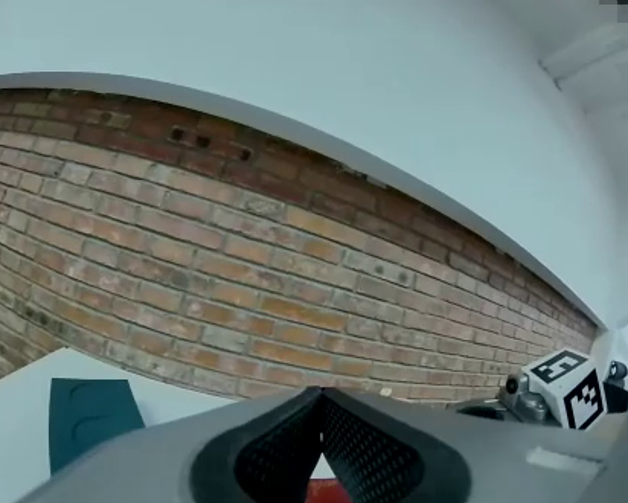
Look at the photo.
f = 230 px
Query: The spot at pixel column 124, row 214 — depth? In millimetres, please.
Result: 488 millimeters
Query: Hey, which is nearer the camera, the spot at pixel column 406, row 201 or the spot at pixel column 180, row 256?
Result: The spot at pixel column 180, row 256
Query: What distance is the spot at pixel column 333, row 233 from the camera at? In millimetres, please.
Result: 616 millimeters
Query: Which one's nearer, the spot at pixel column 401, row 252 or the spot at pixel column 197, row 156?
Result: The spot at pixel column 197, row 156
